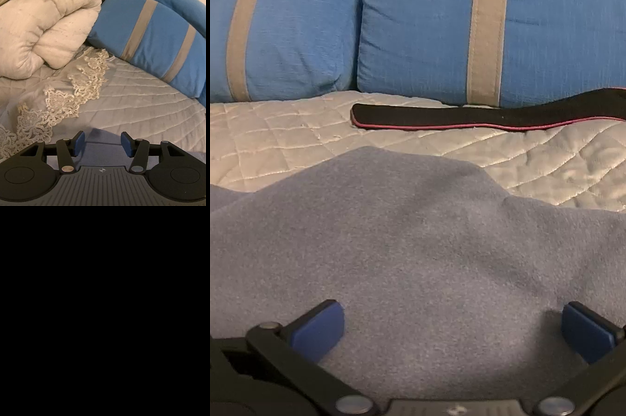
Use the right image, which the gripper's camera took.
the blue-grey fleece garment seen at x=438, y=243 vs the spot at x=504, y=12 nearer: blue-grey fleece garment seen at x=438, y=243
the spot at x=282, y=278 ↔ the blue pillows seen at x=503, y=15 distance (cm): 40.1
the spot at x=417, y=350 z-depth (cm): 12.7
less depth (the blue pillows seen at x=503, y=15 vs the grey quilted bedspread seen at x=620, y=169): grey quilted bedspread
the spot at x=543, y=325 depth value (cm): 13.1
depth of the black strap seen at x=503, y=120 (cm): 37.7
